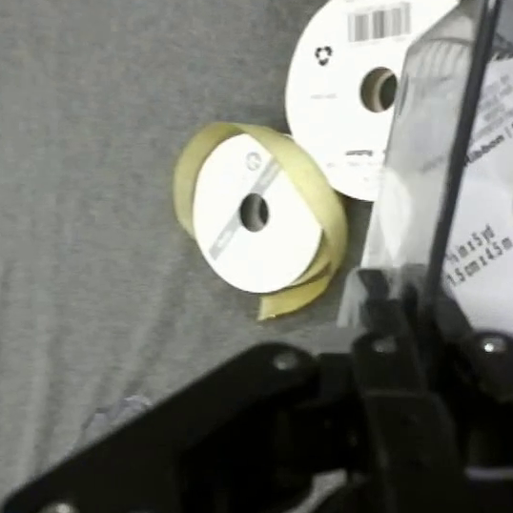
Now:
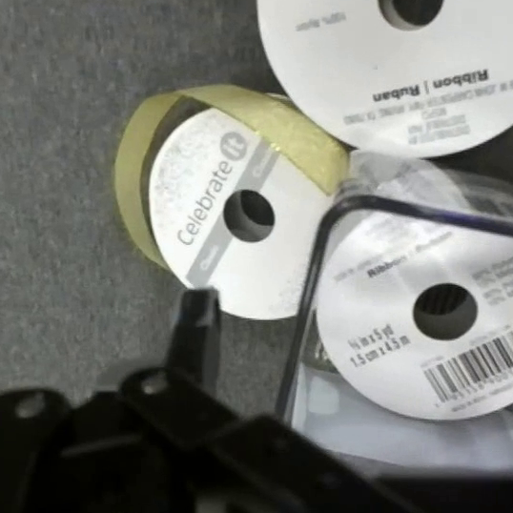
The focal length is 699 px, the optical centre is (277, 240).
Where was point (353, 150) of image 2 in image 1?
[328, 180]
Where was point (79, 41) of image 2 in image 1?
[185, 71]
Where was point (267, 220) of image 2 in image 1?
[264, 217]
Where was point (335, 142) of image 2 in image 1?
[318, 171]
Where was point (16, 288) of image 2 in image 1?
[98, 232]
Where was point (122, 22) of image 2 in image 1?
[214, 65]
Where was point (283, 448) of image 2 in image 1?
on the gripper
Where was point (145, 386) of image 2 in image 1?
on the gripper
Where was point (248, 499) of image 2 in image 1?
on the gripper
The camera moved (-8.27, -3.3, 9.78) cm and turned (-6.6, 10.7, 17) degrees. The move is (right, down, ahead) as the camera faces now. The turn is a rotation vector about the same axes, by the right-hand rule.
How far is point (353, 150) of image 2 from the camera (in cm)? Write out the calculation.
Match in image 1: (328, 180)
Lens distortion: small
Corrected for the turn = (328, 180) rotated by (6.6, -10.7, -17) degrees = (166, 105)
Shift in x = 166 − 353 = -187 px
Pixels from centre = 166 − 277 = -111 px
Depth = (focal length × move right − pixels from centre × move ahead) / shift = (699 × (-8.27) − (-111) × 9.78) / (-187) = (-5780.73 − (-1085.58)) / (-187) = -4695.15 / (-187) = 25.1 cm
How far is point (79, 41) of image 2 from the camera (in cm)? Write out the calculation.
Match in image 1: (185, 71)
Lens distortion: small
Corrected for the turn = (185, 71) rotated by (6.6, -10.7, -17) degrees = (-20, 31)
Shift in x = -20 − 79 = -99 px
Pixels from centre = -20 − 277 = -297 px
Depth = (focal length × move right − pixels from centre × move ahead) / shift = (699 × (-8.27) − (-297) × 9.78) / (-99) = (-5780.73 − (-2904.66)) / (-99) = -2876.07 / (-99) = 29.1 cm
